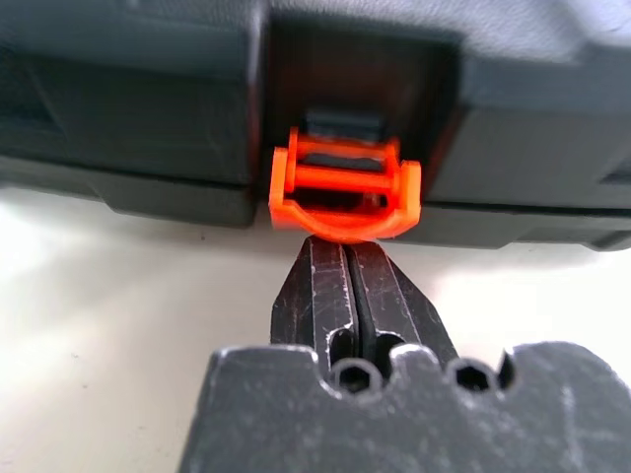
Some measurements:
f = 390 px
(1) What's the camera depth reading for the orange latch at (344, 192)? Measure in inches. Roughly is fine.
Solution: Somewhere near 3 in.
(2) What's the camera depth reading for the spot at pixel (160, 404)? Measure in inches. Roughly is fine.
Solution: Somewhere near 4 in.
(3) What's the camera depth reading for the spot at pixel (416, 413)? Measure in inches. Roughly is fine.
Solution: Somewhere near 2 in.
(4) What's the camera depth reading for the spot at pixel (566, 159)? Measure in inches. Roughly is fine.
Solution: Somewhere near 3 in.
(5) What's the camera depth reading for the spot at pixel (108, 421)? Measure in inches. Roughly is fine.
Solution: Somewhere near 3 in.
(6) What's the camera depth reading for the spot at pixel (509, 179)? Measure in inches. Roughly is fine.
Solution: Somewhere near 3 in.
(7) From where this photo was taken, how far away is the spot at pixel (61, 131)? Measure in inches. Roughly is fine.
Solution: The camera is 3 in from the spot at pixel (61, 131).
